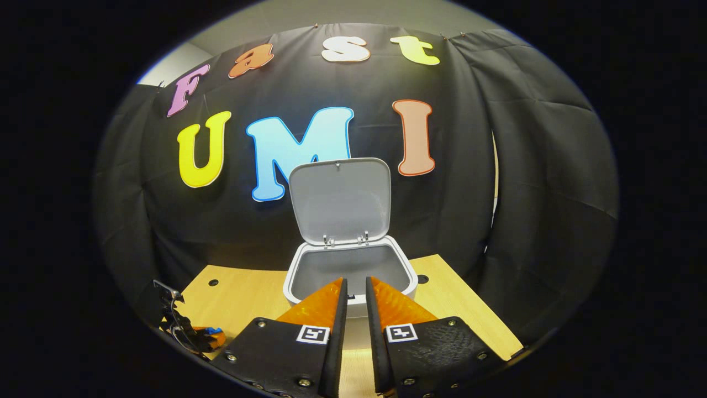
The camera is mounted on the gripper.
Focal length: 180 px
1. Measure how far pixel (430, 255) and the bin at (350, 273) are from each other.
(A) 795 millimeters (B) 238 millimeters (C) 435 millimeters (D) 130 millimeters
(C)
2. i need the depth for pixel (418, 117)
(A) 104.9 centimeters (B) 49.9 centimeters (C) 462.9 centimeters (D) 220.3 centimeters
(B)
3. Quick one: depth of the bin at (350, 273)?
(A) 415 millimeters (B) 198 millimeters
(A)
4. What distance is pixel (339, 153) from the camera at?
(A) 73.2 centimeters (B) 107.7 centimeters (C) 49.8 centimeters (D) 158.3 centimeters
(C)
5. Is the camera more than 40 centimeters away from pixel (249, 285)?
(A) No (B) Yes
(B)
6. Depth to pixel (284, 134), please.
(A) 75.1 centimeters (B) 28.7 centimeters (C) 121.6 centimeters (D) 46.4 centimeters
(D)
